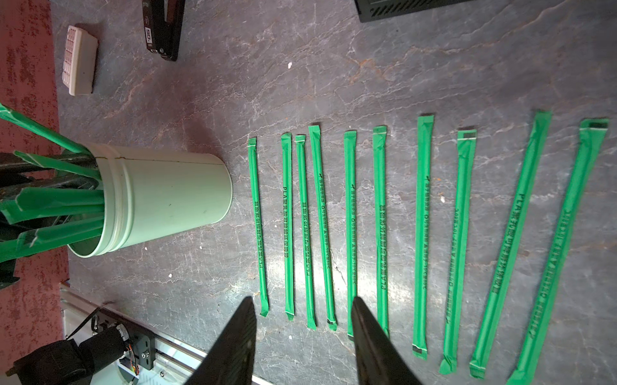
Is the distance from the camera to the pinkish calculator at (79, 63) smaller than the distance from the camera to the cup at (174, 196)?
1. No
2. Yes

1

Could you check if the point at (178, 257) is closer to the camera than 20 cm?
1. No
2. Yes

1

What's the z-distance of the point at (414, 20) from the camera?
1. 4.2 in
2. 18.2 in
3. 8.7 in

3

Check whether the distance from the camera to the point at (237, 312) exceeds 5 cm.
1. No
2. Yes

2

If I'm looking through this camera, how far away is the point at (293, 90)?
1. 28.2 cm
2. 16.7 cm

1

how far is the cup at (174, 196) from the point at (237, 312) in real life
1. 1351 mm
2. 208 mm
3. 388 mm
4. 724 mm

2

